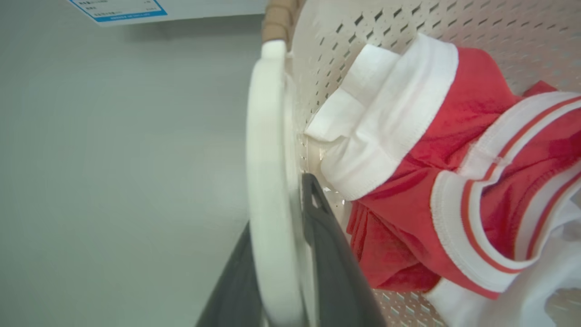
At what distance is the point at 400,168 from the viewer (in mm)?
146

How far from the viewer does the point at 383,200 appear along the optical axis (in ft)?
0.468

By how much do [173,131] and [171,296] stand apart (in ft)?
0.590

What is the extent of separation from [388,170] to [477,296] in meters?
0.090

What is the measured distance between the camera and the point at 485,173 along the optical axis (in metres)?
0.137

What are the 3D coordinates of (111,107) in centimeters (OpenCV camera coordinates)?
(-20.4, -7.5, 24.3)

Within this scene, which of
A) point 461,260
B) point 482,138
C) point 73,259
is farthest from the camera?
point 73,259

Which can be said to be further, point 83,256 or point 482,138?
point 83,256

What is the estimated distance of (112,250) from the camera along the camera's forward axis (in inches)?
9.16

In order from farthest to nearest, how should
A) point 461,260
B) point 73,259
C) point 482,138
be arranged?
point 73,259 → point 482,138 → point 461,260

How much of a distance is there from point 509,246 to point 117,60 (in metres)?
0.400

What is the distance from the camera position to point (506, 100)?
13.6cm

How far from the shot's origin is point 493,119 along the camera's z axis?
0.136 meters

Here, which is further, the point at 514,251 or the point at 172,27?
the point at 172,27

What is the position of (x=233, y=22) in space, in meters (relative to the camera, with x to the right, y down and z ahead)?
(-0.067, -0.175, 0.250)

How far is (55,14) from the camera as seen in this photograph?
0.817 ft

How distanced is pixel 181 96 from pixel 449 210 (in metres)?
0.267

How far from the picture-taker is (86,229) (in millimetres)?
234

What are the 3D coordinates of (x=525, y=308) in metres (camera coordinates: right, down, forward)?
(0.128, 0.074, 0.111)

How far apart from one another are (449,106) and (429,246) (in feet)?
0.291

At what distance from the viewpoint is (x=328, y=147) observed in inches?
6.95

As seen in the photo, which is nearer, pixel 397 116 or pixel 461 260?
pixel 461 260

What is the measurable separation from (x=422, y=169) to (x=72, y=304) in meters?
0.370
